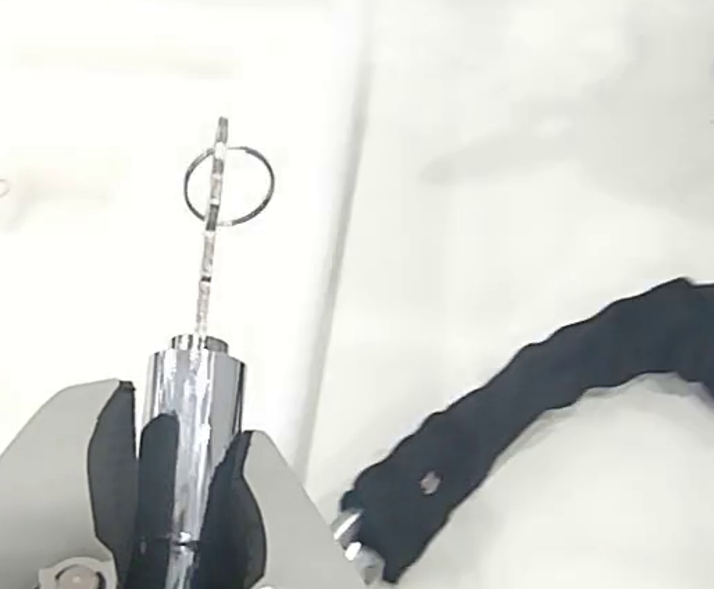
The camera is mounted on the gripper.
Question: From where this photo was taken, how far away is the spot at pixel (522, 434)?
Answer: 218 millimeters.

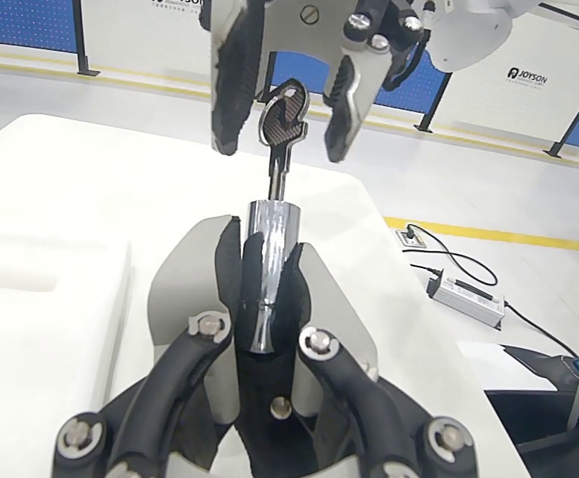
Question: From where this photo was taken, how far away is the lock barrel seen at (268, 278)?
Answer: 114 millimeters.

